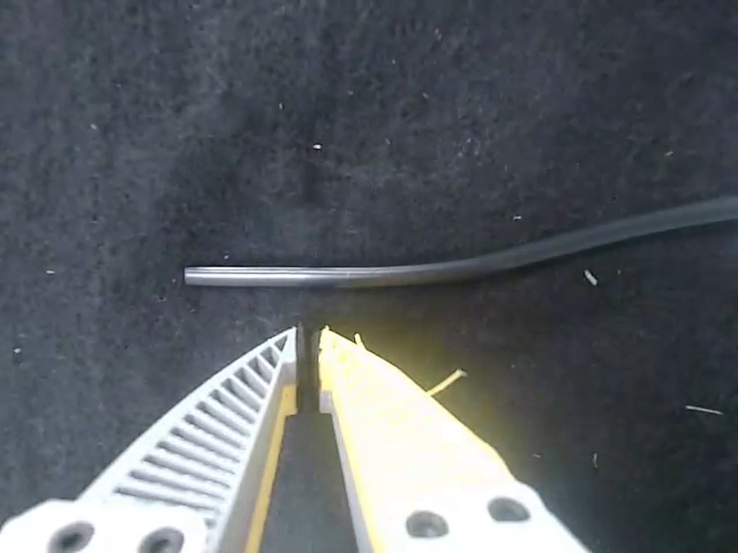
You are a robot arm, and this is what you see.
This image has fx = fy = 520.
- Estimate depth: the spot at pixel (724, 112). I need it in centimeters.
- 10.6 cm
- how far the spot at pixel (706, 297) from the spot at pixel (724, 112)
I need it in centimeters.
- 3.8 cm
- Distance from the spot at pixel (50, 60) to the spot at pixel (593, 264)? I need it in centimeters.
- 12.6 cm
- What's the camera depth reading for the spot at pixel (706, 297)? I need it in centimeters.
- 11.1 cm
